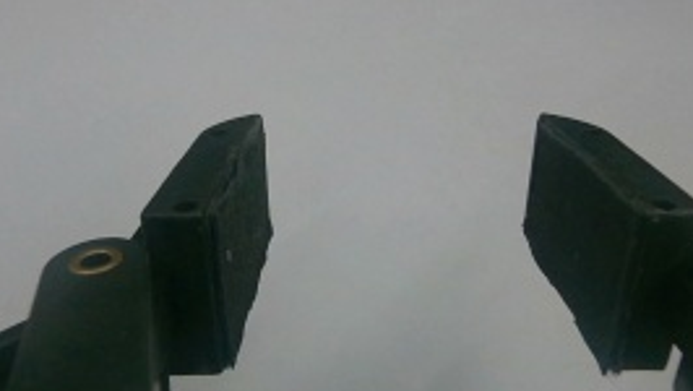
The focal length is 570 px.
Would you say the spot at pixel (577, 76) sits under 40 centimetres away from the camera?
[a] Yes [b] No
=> a
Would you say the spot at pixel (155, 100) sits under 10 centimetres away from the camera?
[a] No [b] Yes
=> a
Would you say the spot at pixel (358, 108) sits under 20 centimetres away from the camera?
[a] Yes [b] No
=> b
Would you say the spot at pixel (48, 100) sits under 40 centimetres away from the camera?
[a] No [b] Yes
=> b
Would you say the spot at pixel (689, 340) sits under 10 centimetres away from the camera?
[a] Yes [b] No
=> a
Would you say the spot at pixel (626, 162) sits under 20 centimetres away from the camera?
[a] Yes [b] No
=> a
